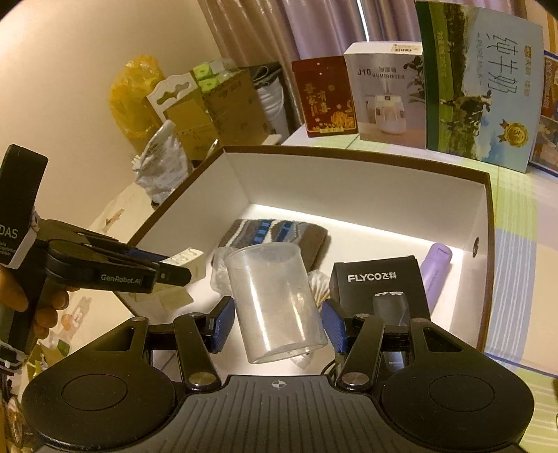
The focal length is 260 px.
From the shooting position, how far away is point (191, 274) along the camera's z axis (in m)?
0.228

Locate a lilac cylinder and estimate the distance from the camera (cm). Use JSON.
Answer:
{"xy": [436, 265], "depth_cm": 23.7}

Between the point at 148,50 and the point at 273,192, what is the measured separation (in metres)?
1.449

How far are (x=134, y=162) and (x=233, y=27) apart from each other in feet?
3.526

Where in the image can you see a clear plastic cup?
[276,303]

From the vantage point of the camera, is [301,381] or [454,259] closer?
[301,381]

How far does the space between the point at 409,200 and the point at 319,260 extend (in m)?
0.129

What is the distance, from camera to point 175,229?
31.8 centimetres

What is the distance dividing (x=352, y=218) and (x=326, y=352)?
0.563 feet

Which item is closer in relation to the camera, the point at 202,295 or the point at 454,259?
the point at 454,259

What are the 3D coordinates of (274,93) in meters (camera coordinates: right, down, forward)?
(-0.010, -0.753, 1.195)

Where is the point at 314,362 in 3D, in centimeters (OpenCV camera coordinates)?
(3.7, 12.2, 23.8)

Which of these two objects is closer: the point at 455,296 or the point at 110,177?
the point at 455,296

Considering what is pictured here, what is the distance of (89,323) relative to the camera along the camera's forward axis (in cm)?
77.0

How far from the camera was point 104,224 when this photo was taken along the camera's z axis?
3.889 feet

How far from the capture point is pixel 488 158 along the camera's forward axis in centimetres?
31.9

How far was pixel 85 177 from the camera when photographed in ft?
3.687

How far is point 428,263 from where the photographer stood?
0.802 feet

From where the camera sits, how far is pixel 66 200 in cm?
107.2
